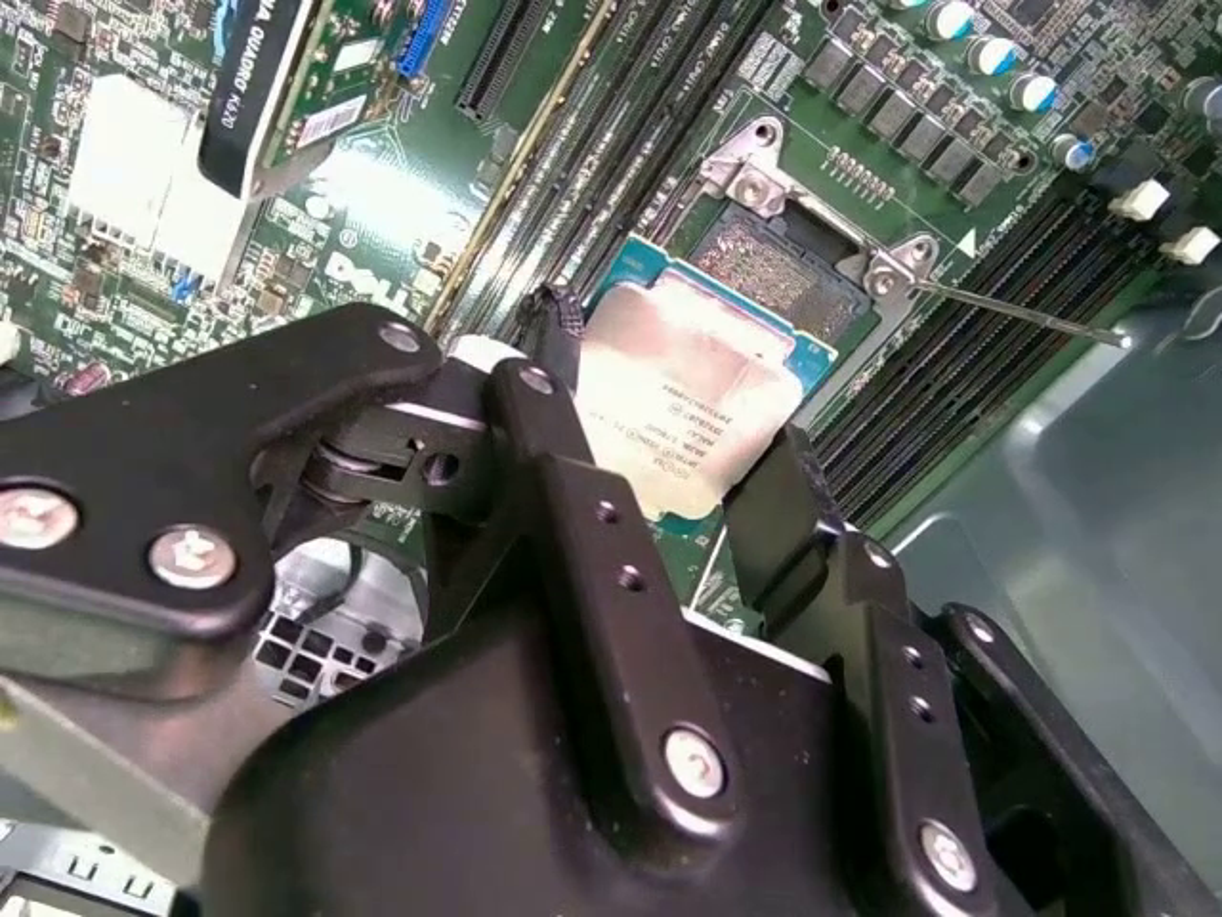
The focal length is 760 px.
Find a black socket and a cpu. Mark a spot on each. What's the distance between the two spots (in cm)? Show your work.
Black socket: pixel (793, 251), depth ≈ 21.2 cm
Cpu: pixel (699, 392), depth ≈ 14.7 cm
Gap in the image plane ≈ 5.6 cm
Depth gap = 21.2 − 14.7 = 6.5 cm
Straight-line distance = √(gap in the image plane² + depth gap²) = √(5.6² + 6.5²) = 8.6 cm
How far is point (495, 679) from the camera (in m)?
0.069
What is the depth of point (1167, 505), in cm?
18.4
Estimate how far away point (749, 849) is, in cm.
6.6
